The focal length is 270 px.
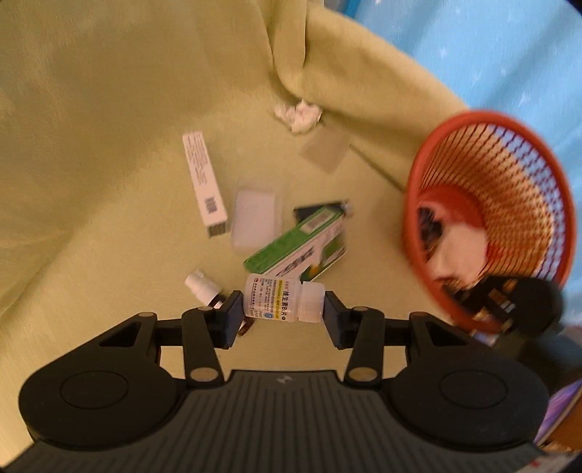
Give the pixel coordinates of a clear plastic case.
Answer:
[255,215]

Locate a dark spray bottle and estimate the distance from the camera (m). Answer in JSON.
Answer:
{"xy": [204, 289], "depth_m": 0.285}

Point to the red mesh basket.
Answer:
(491, 215)

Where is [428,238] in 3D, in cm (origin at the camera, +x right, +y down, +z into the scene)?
(18.5, 0.2, 32.3)

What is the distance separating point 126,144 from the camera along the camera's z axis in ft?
0.787

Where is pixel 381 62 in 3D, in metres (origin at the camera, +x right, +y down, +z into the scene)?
(0.122, -0.230, 0.288)

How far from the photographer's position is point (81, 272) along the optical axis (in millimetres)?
252

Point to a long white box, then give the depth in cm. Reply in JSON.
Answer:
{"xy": [204, 182], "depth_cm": 29.3}

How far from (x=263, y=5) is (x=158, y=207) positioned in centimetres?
29.2

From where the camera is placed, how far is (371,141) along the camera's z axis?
1.291 ft

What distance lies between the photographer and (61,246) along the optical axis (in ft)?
0.726

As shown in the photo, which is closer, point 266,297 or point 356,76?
point 266,297

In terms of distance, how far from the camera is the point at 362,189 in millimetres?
392

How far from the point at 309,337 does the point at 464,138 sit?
0.327 meters

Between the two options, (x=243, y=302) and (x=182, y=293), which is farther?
(x=182, y=293)

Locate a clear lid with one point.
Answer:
(324, 149)

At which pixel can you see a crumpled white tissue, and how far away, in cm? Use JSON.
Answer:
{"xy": [300, 115], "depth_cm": 38.4}

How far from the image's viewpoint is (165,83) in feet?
0.753

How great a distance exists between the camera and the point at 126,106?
7.96 inches

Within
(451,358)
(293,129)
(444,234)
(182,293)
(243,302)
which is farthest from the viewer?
(293,129)

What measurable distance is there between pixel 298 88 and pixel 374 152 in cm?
15.9

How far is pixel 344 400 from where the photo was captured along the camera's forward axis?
0.052 metres

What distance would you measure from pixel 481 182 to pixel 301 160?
0.909 feet
